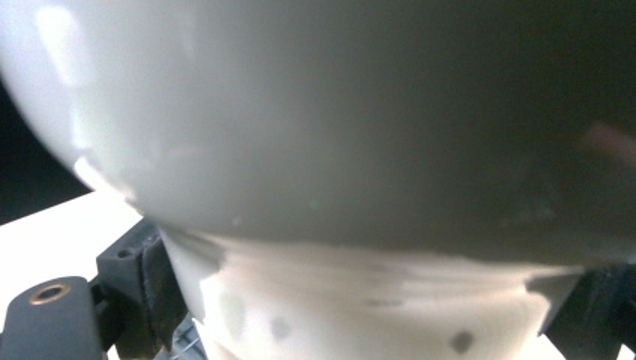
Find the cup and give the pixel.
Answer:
(323,135)

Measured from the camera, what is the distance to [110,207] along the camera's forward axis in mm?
485

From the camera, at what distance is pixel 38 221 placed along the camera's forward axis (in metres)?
0.45

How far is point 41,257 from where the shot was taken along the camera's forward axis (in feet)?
1.28
